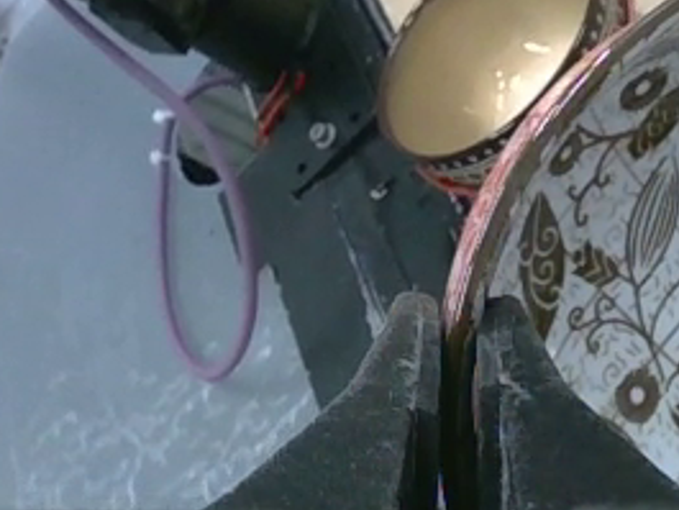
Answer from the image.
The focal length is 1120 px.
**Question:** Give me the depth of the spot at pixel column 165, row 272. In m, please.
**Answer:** Approximately 0.645 m.

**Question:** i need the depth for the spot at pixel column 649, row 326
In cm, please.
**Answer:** About 16.4 cm from the camera.

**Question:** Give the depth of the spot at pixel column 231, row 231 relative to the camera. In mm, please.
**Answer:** About 619 mm from the camera.

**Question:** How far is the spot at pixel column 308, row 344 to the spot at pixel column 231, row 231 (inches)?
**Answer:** Approximately 4.0 in.

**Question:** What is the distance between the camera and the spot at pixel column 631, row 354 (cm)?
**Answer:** Depth: 16.3 cm.

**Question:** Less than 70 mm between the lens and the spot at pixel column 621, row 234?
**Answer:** no

